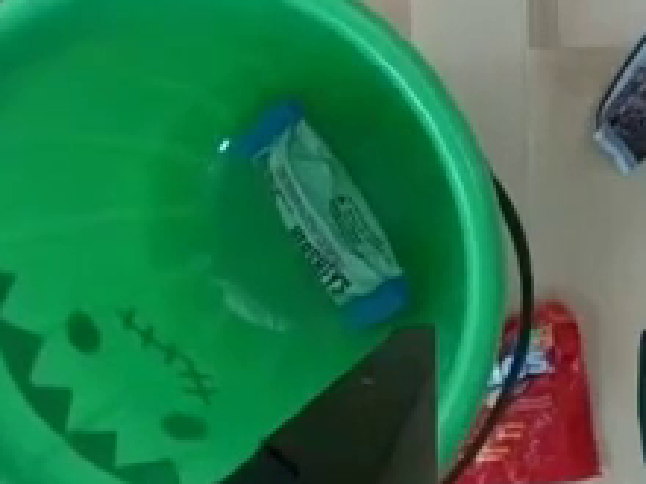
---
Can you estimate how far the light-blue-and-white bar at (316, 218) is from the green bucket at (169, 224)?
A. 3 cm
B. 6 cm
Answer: B
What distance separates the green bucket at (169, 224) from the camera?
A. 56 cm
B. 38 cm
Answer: B
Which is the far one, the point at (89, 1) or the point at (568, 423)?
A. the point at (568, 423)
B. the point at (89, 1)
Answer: A
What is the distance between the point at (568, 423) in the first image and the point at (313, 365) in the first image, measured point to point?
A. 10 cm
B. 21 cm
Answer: A
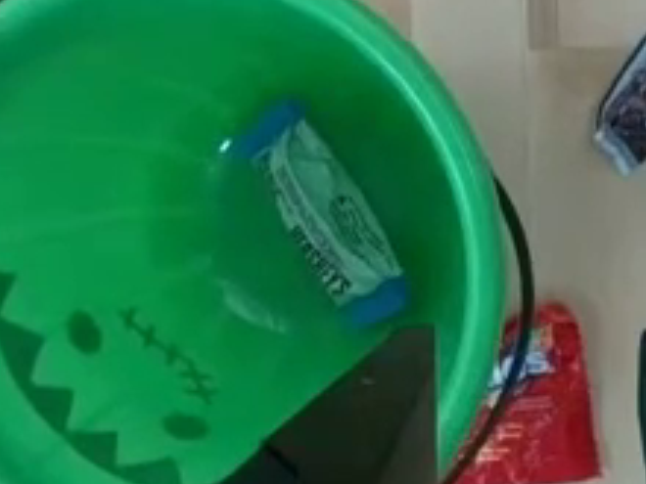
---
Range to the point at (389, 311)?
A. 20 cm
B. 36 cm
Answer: B
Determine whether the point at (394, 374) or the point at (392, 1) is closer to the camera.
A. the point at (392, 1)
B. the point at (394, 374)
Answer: B
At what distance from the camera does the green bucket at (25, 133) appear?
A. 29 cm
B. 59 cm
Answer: A
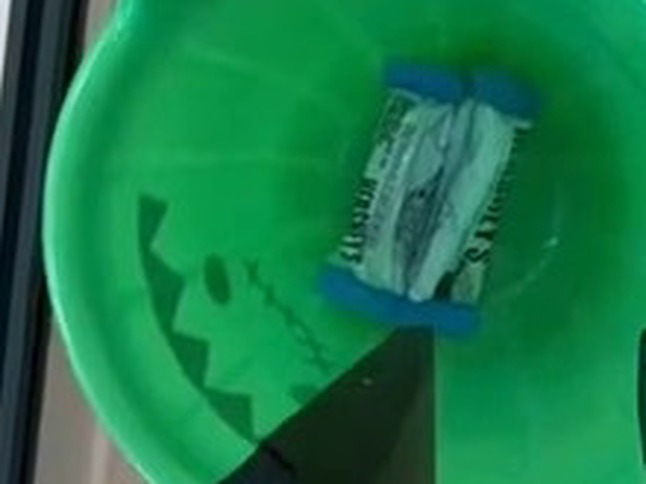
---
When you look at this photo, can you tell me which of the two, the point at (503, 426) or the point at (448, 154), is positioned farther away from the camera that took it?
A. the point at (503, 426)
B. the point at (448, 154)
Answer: B
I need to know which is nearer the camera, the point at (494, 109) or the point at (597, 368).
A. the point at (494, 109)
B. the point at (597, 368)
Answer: B
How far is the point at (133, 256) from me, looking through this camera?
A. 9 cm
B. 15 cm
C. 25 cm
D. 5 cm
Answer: C
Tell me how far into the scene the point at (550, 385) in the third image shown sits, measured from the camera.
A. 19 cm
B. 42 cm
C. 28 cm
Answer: C
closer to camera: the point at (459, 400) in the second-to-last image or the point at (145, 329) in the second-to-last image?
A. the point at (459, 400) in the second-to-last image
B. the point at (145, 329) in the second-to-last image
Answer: A
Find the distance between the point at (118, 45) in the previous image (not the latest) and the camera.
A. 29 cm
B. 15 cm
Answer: A
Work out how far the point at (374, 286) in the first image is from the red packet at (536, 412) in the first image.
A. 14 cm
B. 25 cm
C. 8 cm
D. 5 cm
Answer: C
